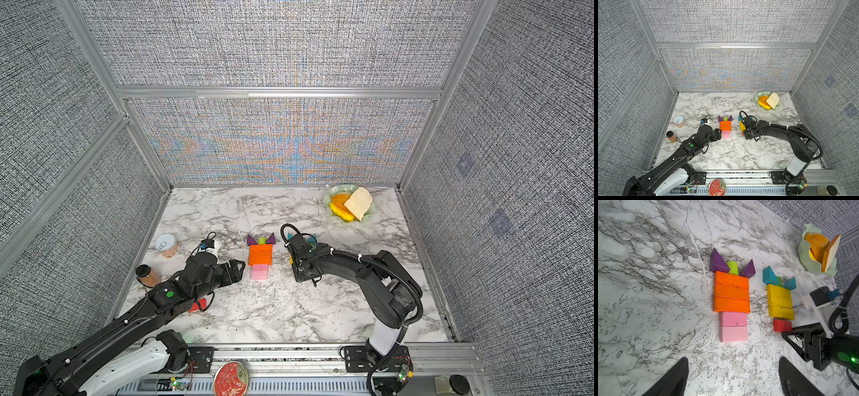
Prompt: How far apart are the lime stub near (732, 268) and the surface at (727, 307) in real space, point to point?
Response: 9 cm

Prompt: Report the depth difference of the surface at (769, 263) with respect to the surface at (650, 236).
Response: 14 cm

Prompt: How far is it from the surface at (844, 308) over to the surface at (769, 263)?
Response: 23 cm

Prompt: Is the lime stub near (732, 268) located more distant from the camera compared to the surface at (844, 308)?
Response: Yep

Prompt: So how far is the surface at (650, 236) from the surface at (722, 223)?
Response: 19 cm

